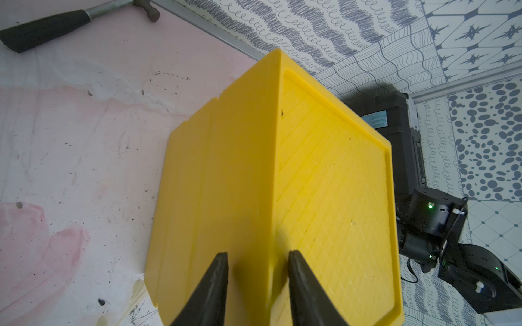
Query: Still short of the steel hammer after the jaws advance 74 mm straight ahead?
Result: Yes.
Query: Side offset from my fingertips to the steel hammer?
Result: 223 mm left.
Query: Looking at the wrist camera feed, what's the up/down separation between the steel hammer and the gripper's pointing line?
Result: 123 mm up.
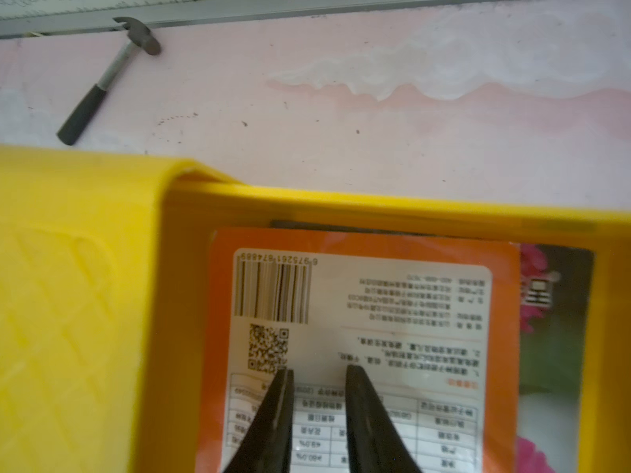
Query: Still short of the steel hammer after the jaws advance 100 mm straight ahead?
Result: Yes.
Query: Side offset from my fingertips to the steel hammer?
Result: 203 mm left.
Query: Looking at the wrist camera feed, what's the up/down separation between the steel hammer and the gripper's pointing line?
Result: 142 mm up.
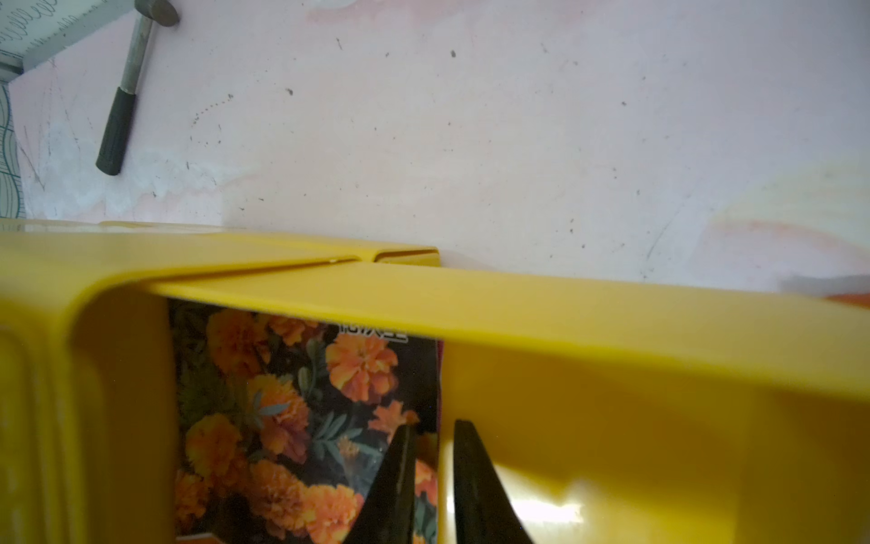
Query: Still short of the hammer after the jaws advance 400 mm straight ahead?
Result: No.
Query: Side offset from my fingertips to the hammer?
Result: 310 mm left.
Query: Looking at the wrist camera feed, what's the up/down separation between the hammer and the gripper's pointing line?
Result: 42 mm up.
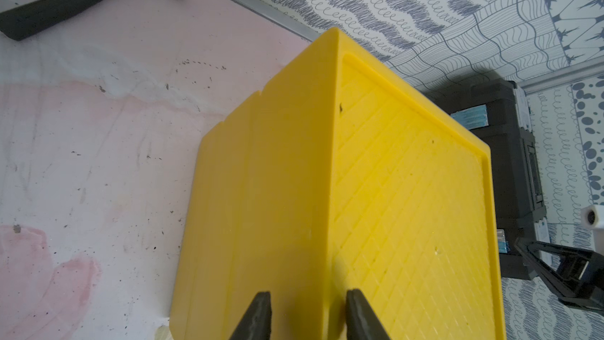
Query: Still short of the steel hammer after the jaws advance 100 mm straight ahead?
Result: Yes.
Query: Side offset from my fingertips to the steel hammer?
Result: 217 mm left.
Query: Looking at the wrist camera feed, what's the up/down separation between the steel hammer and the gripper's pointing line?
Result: 119 mm up.
